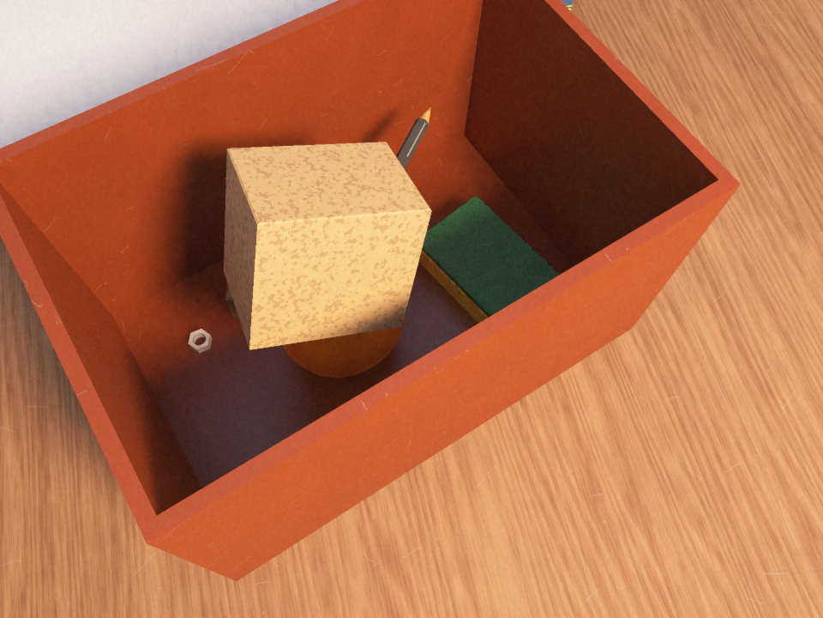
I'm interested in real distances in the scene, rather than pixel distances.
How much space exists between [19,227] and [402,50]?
0.234 metres

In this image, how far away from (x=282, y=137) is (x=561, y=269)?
8.30 inches

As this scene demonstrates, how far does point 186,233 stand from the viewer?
1.507ft

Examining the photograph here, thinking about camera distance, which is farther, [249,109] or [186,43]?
[186,43]

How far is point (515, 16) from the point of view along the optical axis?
420 millimetres

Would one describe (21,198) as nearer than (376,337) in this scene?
Yes

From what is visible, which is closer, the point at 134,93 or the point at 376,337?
the point at 134,93

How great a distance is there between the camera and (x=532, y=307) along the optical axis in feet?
1.024

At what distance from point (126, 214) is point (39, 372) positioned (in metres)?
0.137

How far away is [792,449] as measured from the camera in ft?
1.518

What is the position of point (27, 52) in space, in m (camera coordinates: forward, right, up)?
(0.575, -0.303, 0.202)

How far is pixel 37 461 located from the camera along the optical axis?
44.8 centimetres

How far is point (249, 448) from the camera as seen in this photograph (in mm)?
452

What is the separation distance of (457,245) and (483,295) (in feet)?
0.133

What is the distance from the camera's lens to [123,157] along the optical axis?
14.90 inches

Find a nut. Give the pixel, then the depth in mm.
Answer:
[196,336], 479 mm

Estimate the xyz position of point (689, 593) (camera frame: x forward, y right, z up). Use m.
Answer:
(0.425, 0.163, -0.166)

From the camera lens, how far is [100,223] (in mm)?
408
